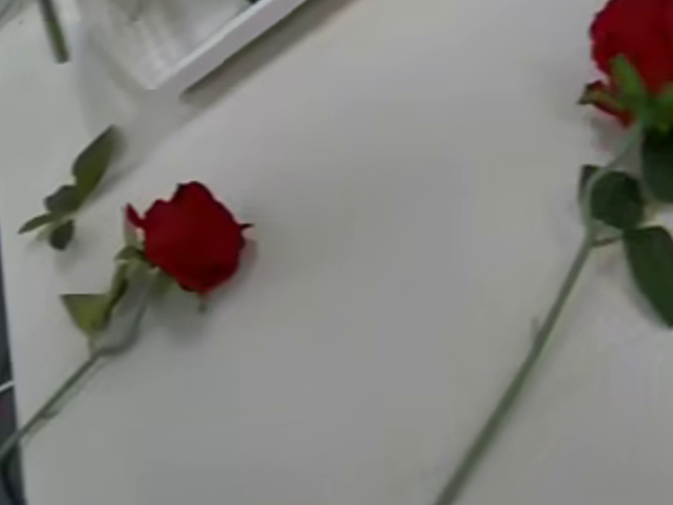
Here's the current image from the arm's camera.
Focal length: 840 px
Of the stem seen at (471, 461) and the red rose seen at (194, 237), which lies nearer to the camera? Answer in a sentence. The stem is closer to the camera.
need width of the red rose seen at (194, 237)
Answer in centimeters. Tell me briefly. Around 7.3cm, I'd say.
